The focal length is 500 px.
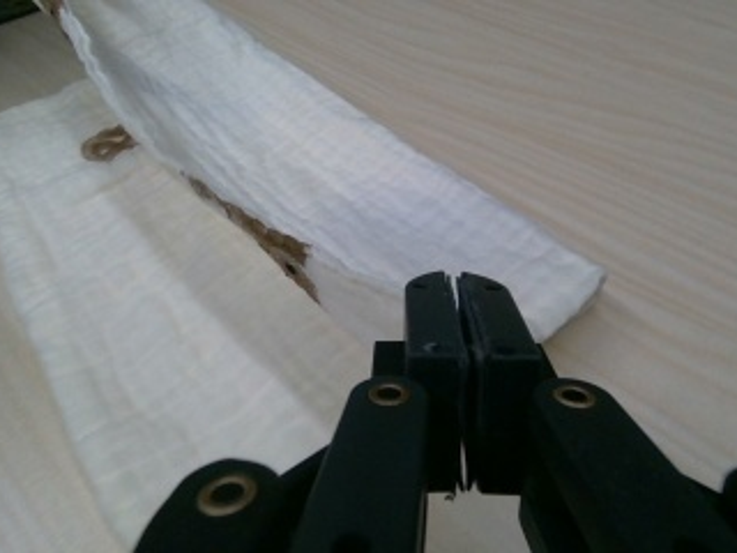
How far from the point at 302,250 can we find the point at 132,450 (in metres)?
0.085

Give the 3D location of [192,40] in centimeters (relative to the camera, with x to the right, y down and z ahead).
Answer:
(-9.6, -12.9, 27.9)

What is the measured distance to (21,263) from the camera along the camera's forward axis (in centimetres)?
21.8

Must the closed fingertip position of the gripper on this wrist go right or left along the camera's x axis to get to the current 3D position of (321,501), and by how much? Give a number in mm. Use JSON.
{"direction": "left", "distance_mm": 21}

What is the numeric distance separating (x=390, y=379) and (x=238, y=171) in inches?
7.14

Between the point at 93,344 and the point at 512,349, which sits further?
the point at 93,344

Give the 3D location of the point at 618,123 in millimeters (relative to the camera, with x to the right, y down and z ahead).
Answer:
(123, -75, 237)

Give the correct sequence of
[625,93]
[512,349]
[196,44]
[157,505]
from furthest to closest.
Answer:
[196,44] → [625,93] → [157,505] → [512,349]

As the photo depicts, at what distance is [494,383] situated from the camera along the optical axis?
0.235 feet

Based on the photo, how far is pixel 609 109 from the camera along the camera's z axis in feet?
0.801

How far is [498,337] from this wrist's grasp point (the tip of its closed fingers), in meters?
0.035

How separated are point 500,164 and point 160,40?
200mm

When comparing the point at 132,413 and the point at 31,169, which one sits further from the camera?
the point at 31,169

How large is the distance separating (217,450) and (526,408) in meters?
0.118

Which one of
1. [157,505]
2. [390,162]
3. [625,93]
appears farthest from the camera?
[625,93]

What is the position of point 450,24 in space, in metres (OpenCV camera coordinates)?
(0.051, -0.158, 0.309)

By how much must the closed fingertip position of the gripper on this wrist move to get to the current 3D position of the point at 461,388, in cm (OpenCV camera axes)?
(-0.2, 1.0, -3.7)

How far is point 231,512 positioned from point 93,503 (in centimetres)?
12.8

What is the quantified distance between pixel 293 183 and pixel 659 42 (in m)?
0.230

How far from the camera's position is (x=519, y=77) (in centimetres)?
26.7

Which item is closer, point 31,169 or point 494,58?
point 31,169

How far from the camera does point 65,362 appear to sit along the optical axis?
18.5 cm

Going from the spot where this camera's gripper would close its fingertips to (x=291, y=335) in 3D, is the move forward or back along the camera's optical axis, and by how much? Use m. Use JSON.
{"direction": "forward", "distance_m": 0.071}

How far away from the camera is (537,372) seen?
0.071m

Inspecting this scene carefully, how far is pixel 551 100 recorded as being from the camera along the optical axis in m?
0.253

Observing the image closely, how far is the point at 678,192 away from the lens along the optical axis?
0.206 metres

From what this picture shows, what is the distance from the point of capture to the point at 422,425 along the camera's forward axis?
63 millimetres
